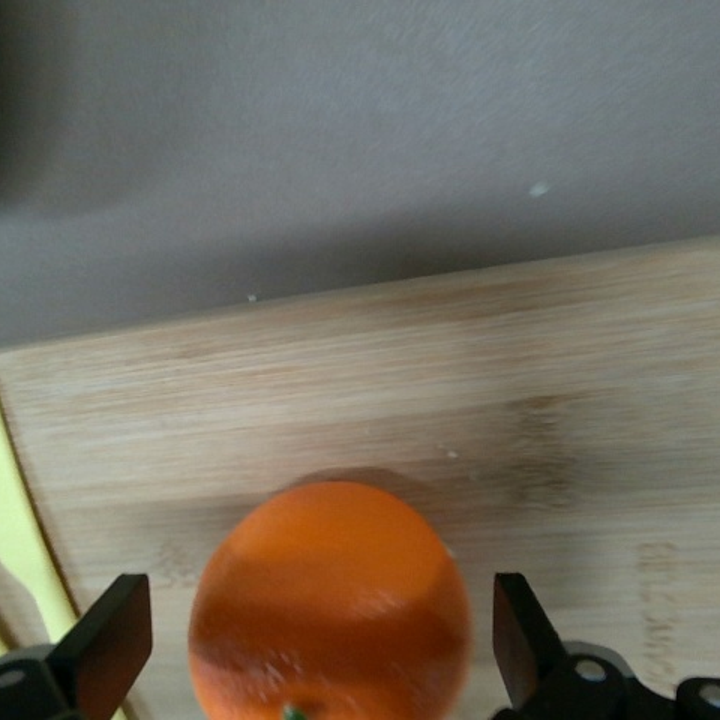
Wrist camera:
The wooden cutting board at column 474, row 390 is on the left or the right of the end effector?
right
How far is the yellow knife at column 11, row 510 beyond where the jaws currently end, along the gripper axis, in inches?
1.4
Give the depth of the orange at column 324, row 602 relative to the camera. (in inches)
5.3
